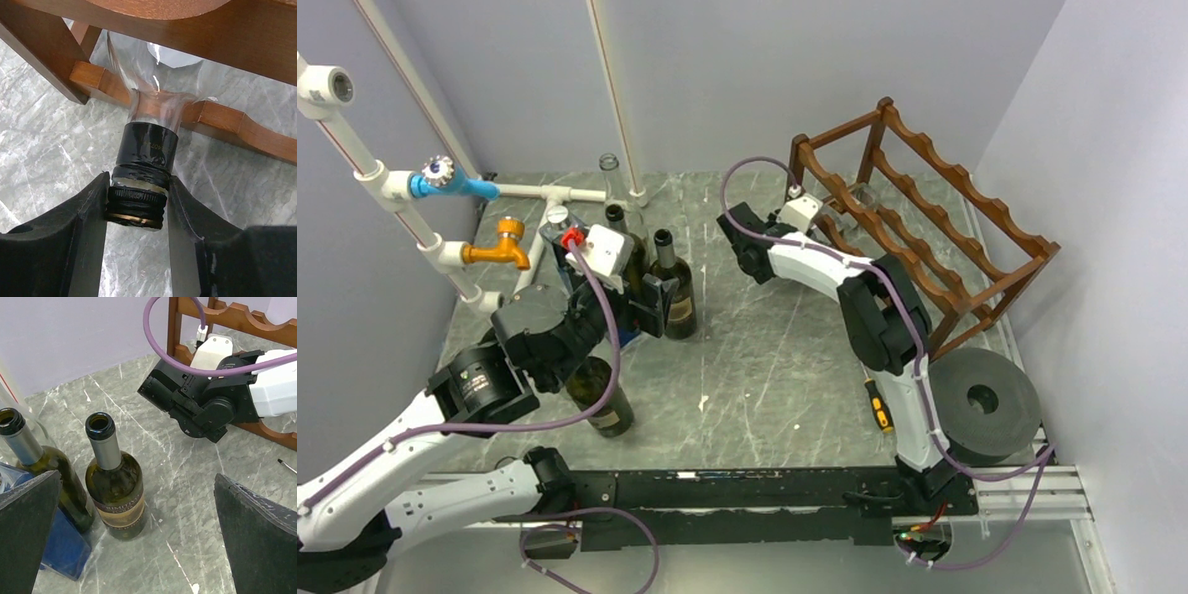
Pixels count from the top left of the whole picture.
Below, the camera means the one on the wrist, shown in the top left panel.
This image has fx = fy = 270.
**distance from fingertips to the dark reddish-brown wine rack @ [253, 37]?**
95 millimeters

